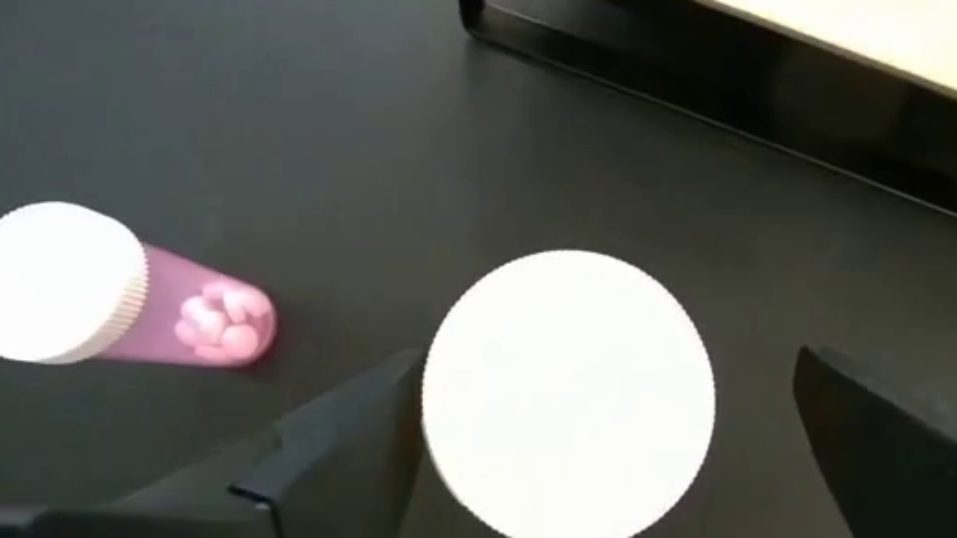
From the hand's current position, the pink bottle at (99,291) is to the left.
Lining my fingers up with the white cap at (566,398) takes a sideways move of 0.01 metres to the left.
